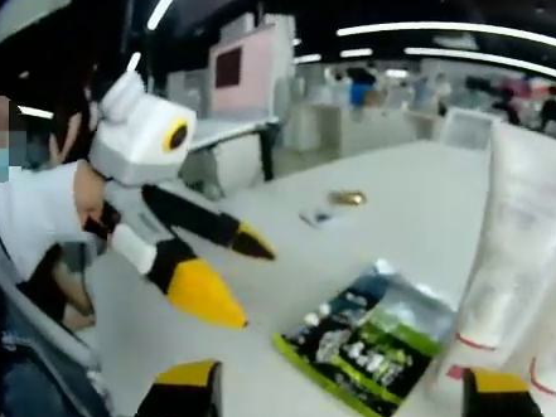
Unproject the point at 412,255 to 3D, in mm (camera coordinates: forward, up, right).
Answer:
(301, -57, 168)

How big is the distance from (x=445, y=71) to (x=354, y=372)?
4591mm

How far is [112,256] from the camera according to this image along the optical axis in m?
0.401

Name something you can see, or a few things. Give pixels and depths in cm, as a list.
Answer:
- tube (518, 232): 9.9 cm
- sachet (372, 339): 19.9 cm

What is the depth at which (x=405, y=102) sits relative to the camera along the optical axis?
102.49 inches

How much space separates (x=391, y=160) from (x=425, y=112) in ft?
6.704

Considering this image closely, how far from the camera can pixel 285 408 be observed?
0.156 metres

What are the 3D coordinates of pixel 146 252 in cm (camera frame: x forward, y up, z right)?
(12.0, -1.9, -6.6)

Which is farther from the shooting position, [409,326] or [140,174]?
[409,326]

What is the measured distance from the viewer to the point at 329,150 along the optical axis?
3.528m

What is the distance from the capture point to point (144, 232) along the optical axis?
0.129m

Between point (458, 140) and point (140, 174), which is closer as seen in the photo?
point (140, 174)

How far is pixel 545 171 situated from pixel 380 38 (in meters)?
4.688

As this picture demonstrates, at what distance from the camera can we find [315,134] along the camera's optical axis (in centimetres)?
349.4

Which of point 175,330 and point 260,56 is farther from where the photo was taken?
point 260,56

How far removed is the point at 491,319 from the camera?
0.090m

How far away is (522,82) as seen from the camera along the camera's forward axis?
2.564 meters

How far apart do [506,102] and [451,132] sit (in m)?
3.073
